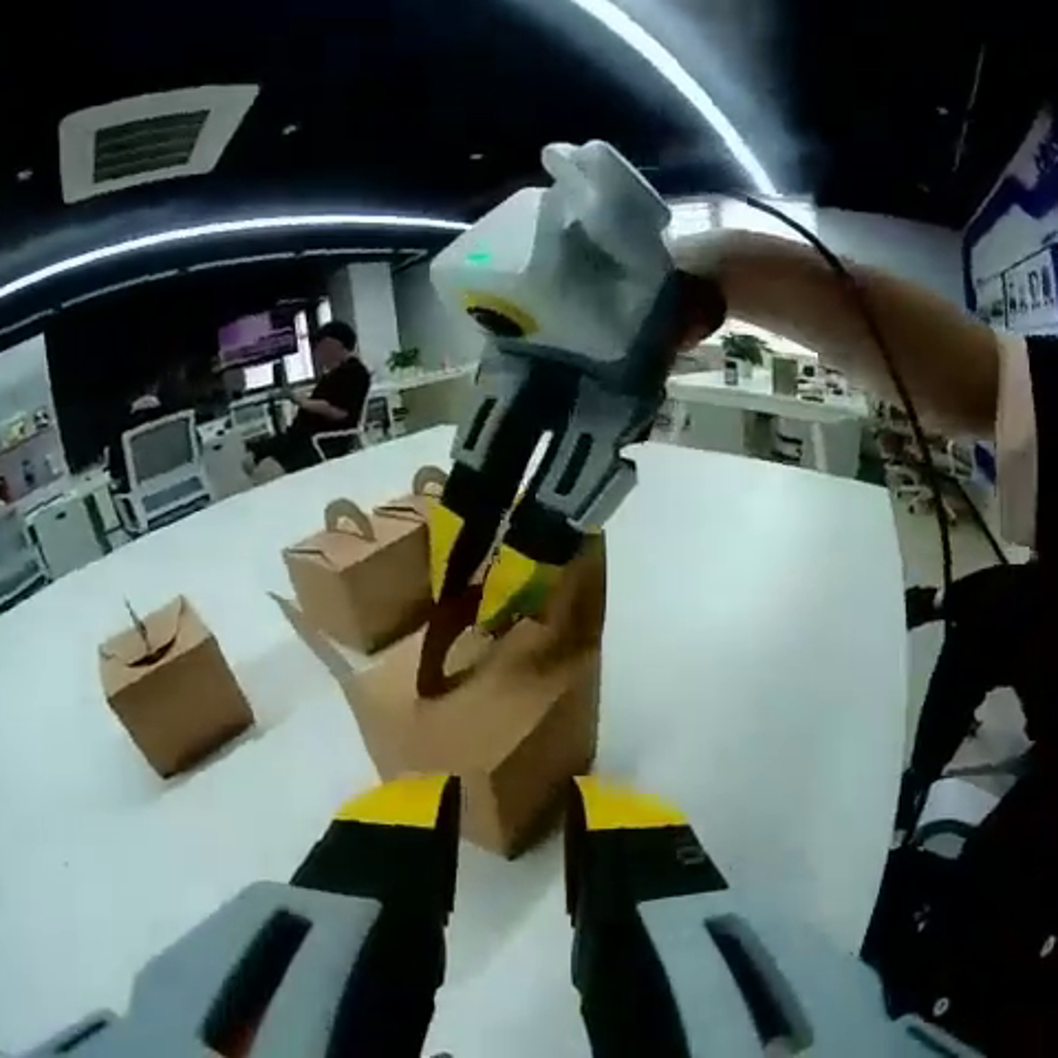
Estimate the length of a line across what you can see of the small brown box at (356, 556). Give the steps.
Physical span ≈ 12.5 cm
Edges: (354, 504), (361, 652)
Apparent span = sqrt((361 - 354)^2 + (652 - 504)^2) = 148 px
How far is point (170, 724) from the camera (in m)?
0.25
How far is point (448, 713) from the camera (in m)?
0.20
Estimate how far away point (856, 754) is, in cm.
21.7
